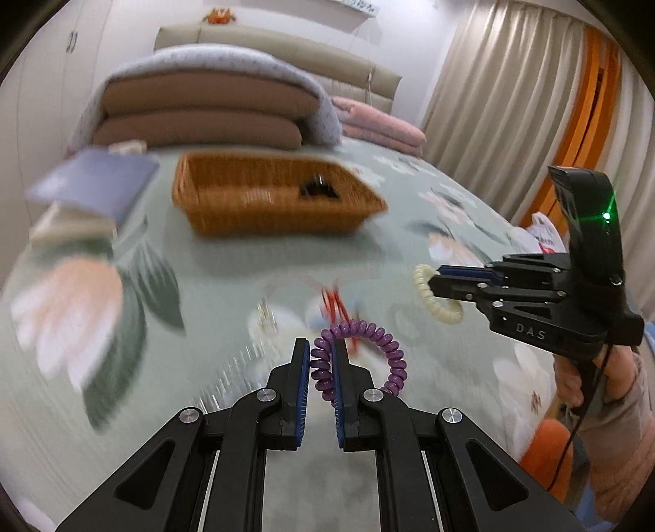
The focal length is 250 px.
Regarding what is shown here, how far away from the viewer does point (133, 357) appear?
15.5 centimetres

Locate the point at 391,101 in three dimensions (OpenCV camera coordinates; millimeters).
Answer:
(591, -1526, 1706)

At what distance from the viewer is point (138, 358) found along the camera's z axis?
0.156 m

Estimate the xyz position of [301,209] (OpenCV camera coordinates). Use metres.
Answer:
(-0.023, -0.080, 0.279)

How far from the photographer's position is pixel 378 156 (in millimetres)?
1014

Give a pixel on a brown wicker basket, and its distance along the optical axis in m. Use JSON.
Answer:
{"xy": [213, 213], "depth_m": 0.249}

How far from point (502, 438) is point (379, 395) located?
0.244m

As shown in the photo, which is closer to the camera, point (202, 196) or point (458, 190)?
point (202, 196)

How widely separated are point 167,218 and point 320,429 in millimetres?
314

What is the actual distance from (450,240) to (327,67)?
5.586 feet

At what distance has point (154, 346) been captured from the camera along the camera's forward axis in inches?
6.68

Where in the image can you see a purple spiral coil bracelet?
(369,332)

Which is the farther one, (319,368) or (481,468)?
(319,368)

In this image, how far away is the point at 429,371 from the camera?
230 millimetres

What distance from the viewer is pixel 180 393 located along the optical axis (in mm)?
151

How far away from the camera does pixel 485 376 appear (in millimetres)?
241

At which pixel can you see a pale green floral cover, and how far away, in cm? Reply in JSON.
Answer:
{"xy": [123, 327], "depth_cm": 16.8}

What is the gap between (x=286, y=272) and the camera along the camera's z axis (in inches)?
11.04

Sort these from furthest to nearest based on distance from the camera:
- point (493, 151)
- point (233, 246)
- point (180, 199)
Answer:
point (493, 151)
point (233, 246)
point (180, 199)

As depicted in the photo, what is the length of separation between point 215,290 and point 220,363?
0.260ft
